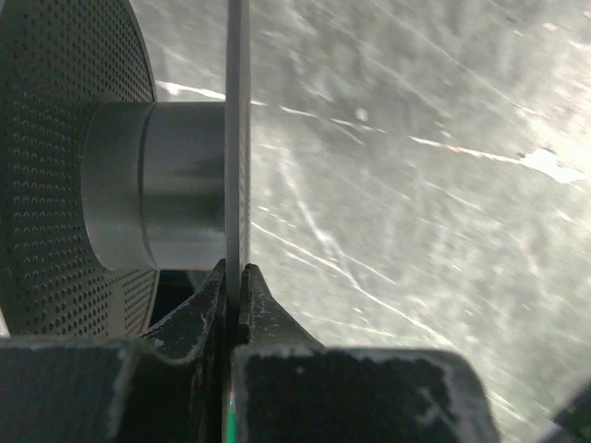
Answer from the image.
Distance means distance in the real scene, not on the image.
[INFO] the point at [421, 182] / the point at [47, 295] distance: 273 millimetres
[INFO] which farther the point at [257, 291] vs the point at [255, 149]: the point at [255, 149]
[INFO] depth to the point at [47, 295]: 120 millimetres
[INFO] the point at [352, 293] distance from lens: 408 millimetres
